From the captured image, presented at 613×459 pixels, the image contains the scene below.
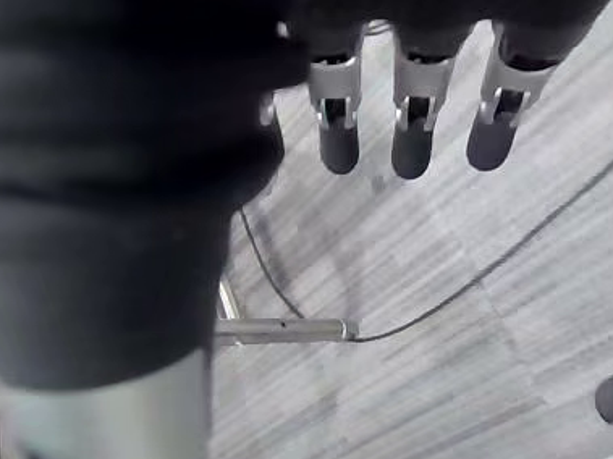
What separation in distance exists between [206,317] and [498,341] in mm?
595

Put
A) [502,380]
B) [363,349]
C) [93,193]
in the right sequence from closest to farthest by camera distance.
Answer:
1. [93,193]
2. [502,380]
3. [363,349]

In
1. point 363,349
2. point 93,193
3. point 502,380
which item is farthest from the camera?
point 363,349

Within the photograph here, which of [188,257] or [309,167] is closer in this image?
[188,257]

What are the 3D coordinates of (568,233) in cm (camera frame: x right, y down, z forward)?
(30.6, 0.5, 55.7)

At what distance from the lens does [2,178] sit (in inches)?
2.10

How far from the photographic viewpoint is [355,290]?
30.19 inches

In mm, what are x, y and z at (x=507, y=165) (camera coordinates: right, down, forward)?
(257, -81, 621)

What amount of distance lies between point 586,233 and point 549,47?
1.727 feet

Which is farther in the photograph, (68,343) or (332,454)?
(332,454)

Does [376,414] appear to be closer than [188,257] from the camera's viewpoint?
No

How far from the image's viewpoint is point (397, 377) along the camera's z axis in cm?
69.0

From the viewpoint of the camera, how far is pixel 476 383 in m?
0.606

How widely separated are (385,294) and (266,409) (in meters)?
0.331

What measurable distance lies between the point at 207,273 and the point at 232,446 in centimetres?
96.0

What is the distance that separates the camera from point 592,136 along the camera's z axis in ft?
1.829

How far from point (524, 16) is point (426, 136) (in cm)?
8.9

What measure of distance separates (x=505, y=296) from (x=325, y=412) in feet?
1.151

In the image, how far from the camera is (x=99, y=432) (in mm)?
66

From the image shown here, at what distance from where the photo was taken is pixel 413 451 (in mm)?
658

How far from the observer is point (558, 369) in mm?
541

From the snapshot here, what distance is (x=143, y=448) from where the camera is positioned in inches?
2.70

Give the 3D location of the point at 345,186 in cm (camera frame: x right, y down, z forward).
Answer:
(6.4, -6.9, 80.2)
